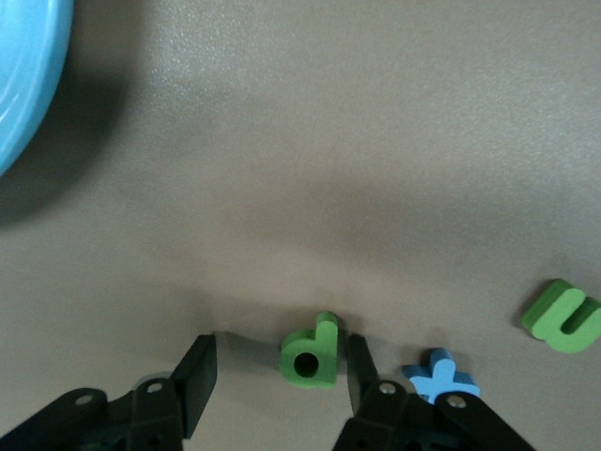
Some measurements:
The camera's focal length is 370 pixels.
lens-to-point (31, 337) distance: 163mm
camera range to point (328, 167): 134mm
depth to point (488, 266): 141mm
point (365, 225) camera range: 139mm
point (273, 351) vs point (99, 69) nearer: point (99, 69)
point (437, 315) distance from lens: 148mm
